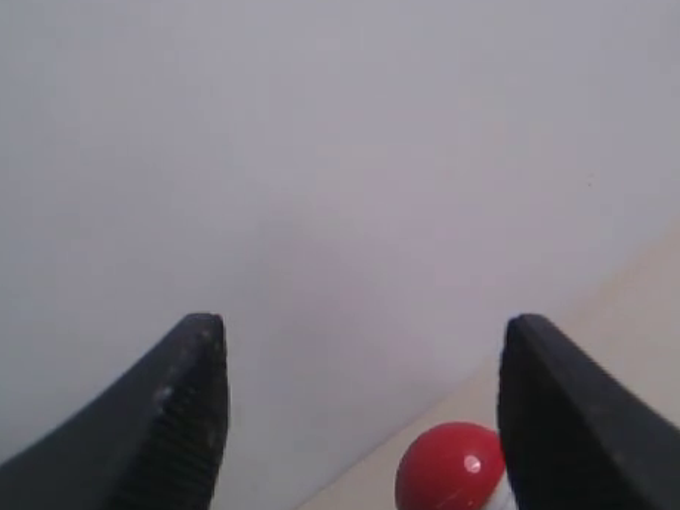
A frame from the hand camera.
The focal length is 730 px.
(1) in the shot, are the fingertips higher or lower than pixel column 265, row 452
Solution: The fingertips are higher in the shot.
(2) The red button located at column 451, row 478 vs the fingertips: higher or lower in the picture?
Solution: The red button located at column 451, row 478 is lower in the picture.
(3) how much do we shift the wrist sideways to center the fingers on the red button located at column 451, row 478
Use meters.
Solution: Close to 0.060 meters right.
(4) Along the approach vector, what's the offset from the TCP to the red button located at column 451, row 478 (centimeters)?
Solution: It's 26.1 centimeters.
